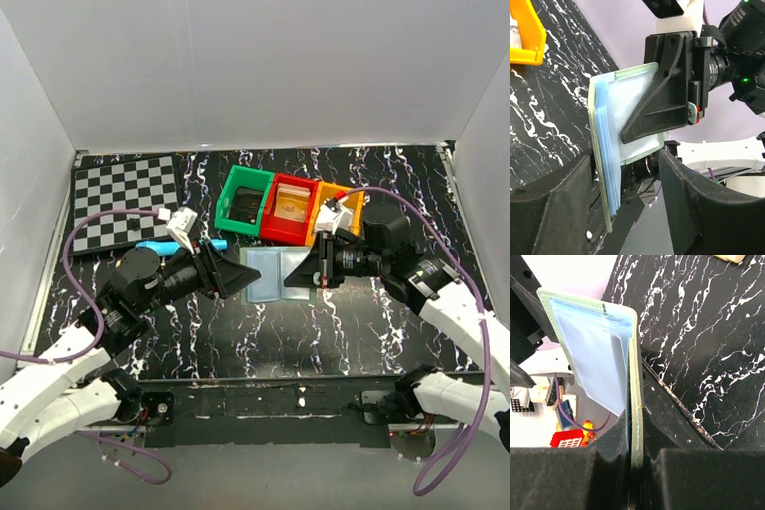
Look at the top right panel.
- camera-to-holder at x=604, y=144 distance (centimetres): 13.3
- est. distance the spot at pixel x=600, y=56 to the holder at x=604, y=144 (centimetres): 62.3
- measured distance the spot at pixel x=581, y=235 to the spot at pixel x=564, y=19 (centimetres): 67.0
